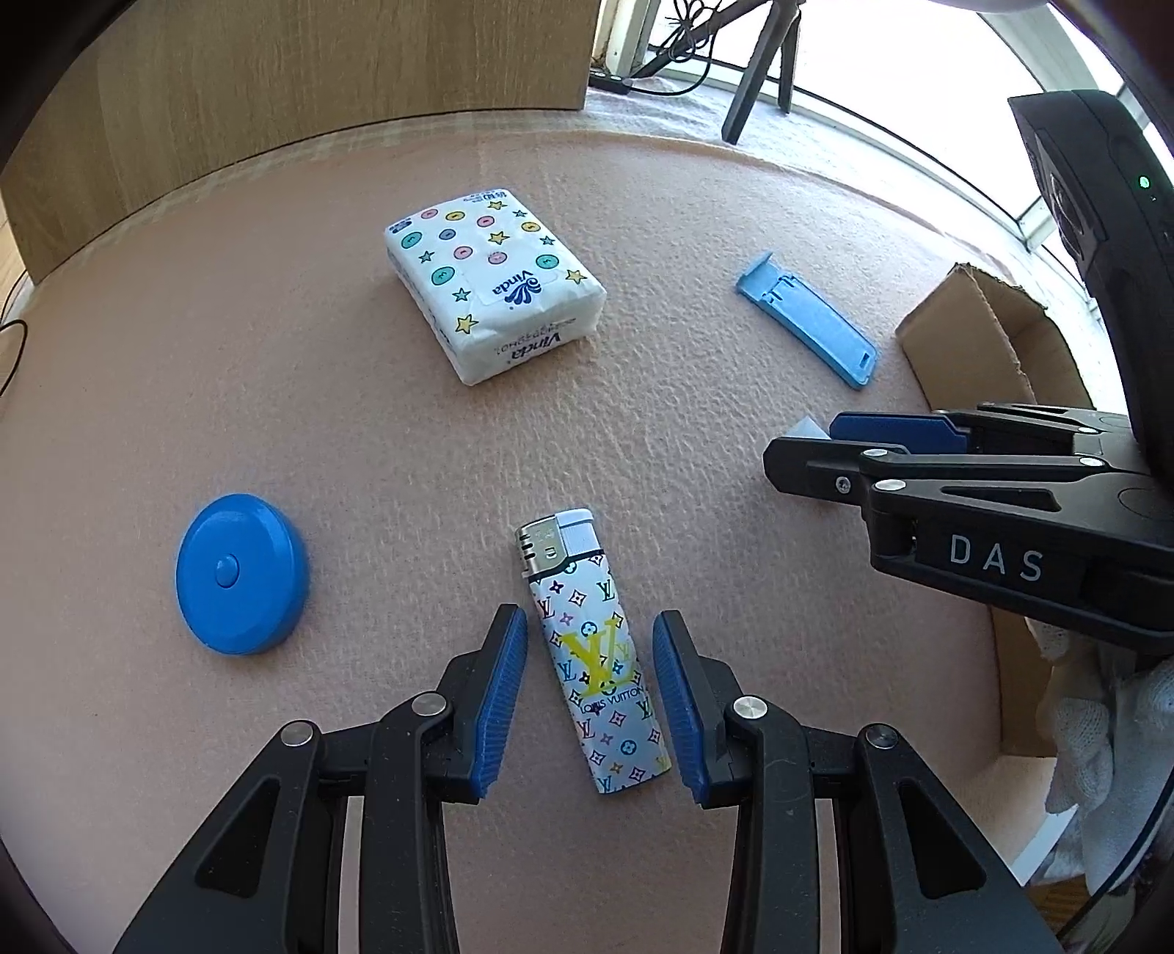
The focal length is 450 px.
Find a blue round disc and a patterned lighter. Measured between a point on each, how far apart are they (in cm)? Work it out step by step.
Blue round disc: at (242, 574), depth: about 10.2 cm
Patterned lighter: at (585, 627), depth: about 11.8 cm
Gap across the image: about 10.1 cm
Depth gap = 11.8 - 10.2 = 1.6 cm
Straight-line distance = sqrt(gap across the image^2 + depth gap^2) = sqrt(10.1^2 + 1.6^2) = 10.2 cm
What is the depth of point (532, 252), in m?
0.135
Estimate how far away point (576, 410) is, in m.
0.150
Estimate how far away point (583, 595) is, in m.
0.120
